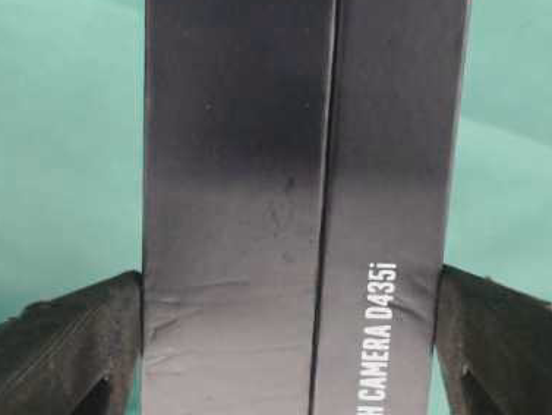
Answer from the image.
Prompt: Depth-wise, which is further back, the spot at column 173, row 264 or the spot at column 486, row 142?
Response: The spot at column 486, row 142 is more distant.

Prompt: What distance is the spot at column 237, row 10 from the camera at?
Response: Maybe 147 millimetres.

Prompt: Measure how far the spot at column 237, row 10 and the spot at column 185, row 6 are from each other.
Response: Around 8 millimetres, point to point.

Prompt: Give the depth of the spot at column 185, row 6 relative to the camera.
Response: 146 millimetres, roughly.

Prompt: What's the camera depth reading for the spot at column 530, row 349?
Response: Approximately 108 millimetres.

Prompt: distance camera the spot at column 223, row 18
Response: About 147 millimetres from the camera.

